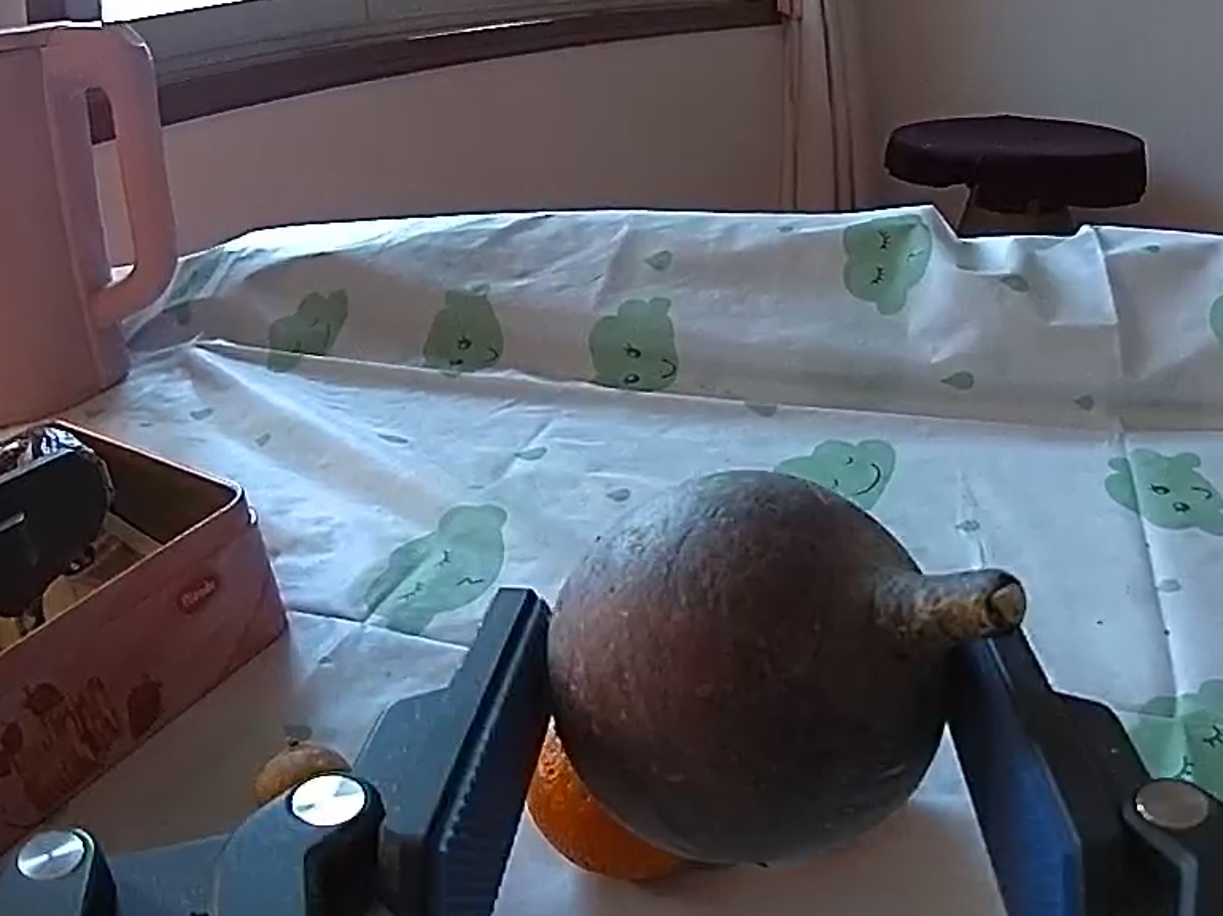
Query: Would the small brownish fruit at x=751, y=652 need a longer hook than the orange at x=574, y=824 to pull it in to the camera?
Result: no
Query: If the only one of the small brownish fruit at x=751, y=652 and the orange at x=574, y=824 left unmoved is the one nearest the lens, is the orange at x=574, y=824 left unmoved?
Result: no
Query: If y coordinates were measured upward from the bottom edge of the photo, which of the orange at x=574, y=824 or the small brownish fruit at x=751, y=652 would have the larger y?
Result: the small brownish fruit
